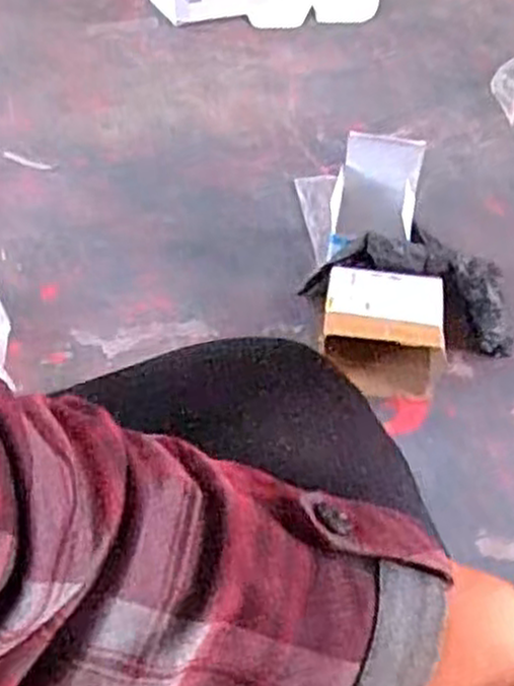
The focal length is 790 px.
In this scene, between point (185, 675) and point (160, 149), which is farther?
point (160, 149)

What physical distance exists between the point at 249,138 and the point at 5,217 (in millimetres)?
404

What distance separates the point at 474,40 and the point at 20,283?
86.5 cm

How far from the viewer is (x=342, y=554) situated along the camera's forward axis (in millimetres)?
324

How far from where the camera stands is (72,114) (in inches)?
52.40

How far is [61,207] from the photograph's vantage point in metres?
1.170

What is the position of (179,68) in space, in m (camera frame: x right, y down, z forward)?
(-0.139, -0.496, 1.402)

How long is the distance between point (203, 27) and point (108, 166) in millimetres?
440

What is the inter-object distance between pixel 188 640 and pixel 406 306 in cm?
67.6

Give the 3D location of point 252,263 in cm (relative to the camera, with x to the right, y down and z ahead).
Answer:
(-0.6, -11.3, 111.9)

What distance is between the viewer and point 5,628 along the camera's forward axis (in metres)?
0.261

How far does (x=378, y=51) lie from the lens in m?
1.371

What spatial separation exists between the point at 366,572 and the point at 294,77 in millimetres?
1182

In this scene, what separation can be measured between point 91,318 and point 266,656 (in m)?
0.811

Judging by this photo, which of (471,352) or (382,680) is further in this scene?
(471,352)

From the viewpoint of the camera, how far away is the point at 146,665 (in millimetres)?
296

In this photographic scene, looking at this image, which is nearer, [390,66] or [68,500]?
[68,500]

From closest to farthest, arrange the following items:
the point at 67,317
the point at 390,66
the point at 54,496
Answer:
1. the point at 54,496
2. the point at 67,317
3. the point at 390,66

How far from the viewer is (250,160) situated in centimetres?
120.9

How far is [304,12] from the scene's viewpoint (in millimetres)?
1466

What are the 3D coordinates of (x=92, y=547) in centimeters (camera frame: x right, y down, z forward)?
(-5.7, 7.1, 28.0)

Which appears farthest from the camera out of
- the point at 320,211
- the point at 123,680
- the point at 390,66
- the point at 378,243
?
the point at 390,66

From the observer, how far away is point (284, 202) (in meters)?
1.150
